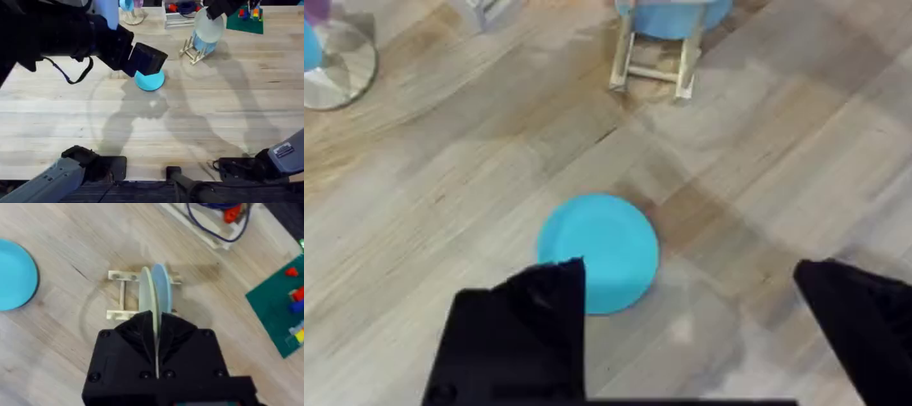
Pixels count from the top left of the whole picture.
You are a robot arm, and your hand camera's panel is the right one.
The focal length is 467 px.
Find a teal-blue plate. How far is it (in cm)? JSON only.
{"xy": [598, 252], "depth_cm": 44.5}
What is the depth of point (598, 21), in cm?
50.4
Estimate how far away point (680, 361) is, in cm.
43.0
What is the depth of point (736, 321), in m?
0.439
